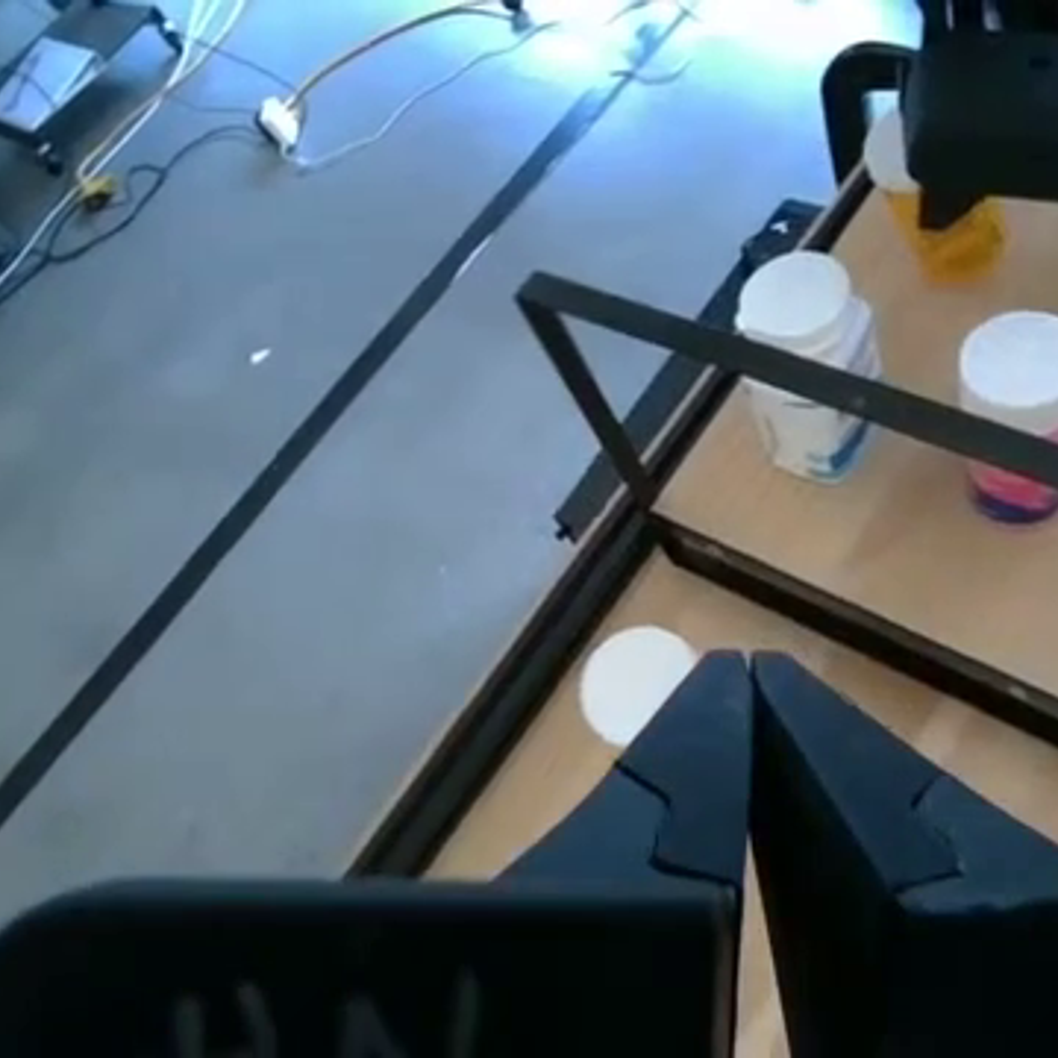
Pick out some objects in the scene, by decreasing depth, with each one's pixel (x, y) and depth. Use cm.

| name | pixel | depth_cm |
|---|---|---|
| white power strip | [277, 119] | 223.3 |
| white round lid | [636, 671] | 34.7 |
| white round lid | [800, 295] | 32.1 |
| white pill bottle | [806, 304] | 31.9 |

